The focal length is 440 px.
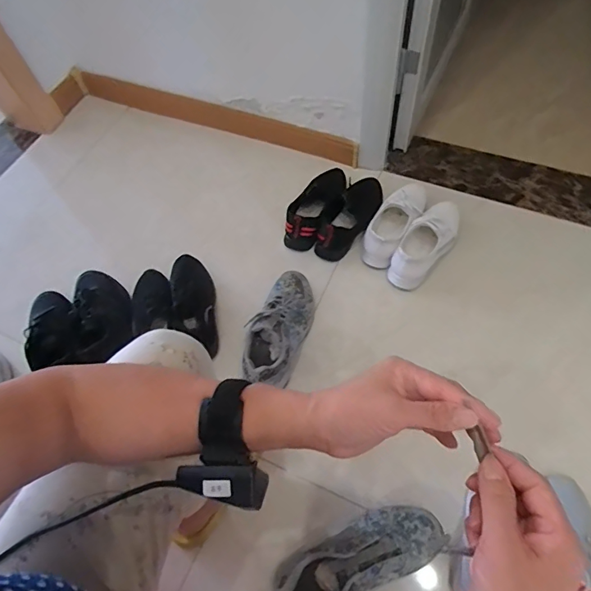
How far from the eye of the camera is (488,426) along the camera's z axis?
1.026ft

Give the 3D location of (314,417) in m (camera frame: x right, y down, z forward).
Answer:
(0.015, 0.092, 0.335)

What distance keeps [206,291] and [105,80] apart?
83.9 centimetres

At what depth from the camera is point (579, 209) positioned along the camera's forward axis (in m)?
1.070

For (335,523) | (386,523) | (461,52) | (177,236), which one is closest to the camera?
(386,523)

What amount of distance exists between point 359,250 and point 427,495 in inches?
21.21

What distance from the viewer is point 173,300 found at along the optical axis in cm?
89.4

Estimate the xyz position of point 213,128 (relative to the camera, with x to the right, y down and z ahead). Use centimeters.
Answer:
(-24.6, -50.0, 133.0)

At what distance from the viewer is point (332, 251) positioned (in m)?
1.030

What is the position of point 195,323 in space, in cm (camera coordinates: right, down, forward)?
(-20.9, 5.8, 92.6)

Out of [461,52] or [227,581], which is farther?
[461,52]

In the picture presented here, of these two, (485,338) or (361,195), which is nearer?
(485,338)

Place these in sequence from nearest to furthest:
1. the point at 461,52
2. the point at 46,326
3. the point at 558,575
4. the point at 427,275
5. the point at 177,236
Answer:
the point at 558,575 < the point at 46,326 < the point at 427,275 < the point at 177,236 < the point at 461,52

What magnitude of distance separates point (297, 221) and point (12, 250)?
768 millimetres

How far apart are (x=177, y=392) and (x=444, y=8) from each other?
1364mm

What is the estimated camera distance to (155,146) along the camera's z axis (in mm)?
1282

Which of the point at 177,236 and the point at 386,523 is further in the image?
the point at 177,236

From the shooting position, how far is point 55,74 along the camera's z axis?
1.353 m

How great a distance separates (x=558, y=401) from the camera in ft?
2.703

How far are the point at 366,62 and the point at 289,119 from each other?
0.302 m

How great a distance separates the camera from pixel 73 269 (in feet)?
3.573

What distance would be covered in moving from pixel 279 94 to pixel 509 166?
62.8 centimetres

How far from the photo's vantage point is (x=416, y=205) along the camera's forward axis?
40.12 inches
